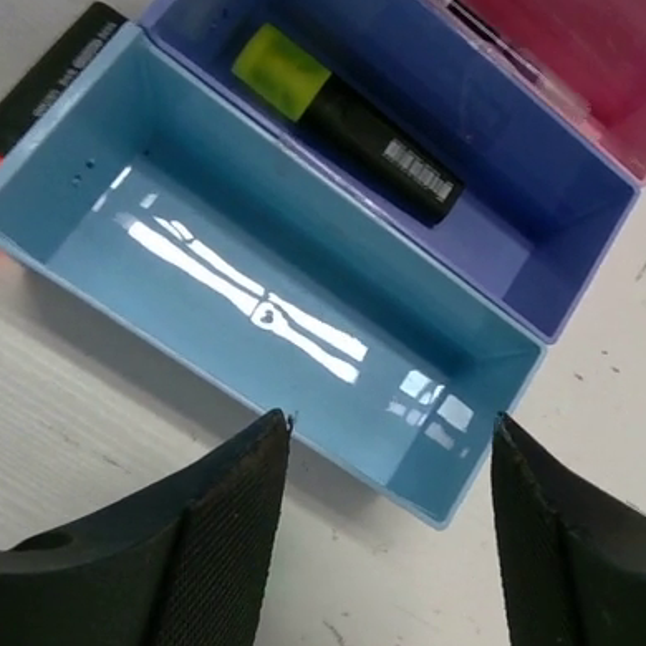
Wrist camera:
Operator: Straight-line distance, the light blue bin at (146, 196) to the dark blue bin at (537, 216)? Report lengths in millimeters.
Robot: 166 millimeters.
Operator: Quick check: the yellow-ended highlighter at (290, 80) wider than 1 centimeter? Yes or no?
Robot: Yes.
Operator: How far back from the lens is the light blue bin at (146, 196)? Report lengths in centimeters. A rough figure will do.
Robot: 25 centimeters.
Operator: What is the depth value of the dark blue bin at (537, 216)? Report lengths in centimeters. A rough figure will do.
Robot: 29 centimeters.
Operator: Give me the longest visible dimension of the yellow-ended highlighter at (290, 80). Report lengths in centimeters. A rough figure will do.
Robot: 10 centimeters.
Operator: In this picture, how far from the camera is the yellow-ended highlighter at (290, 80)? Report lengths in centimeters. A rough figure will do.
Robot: 26 centimeters.
